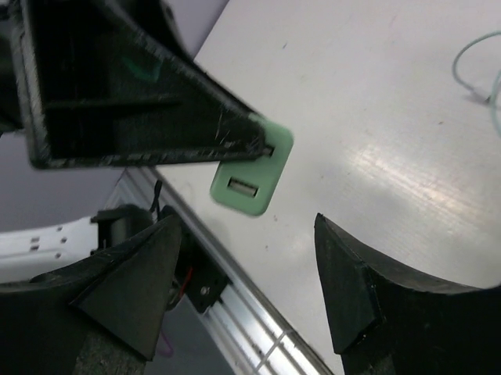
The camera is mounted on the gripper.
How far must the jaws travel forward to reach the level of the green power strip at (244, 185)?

0.6 centimetres.

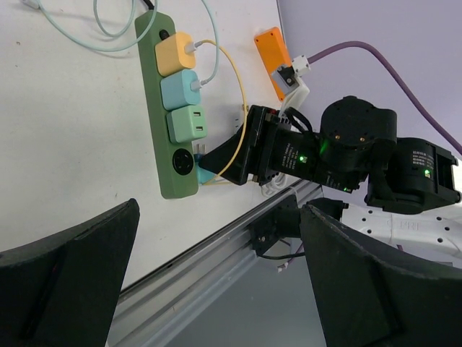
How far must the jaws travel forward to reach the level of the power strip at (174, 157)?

17.4 centimetres.

